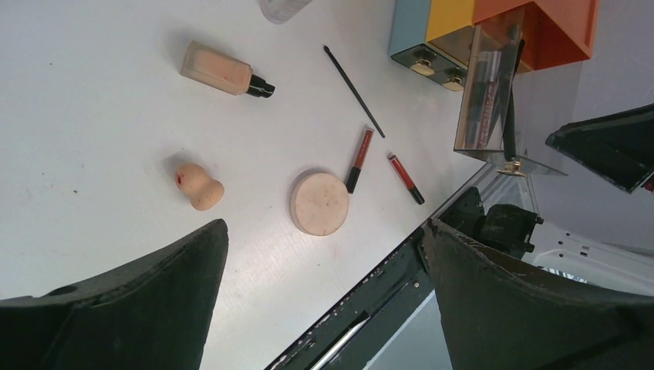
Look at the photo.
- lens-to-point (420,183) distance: 578mm
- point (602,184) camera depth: 678mm
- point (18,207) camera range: 290mm
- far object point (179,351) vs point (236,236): point (236,236)
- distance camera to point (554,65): 449mm
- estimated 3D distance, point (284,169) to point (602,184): 672mm
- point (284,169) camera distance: 432mm
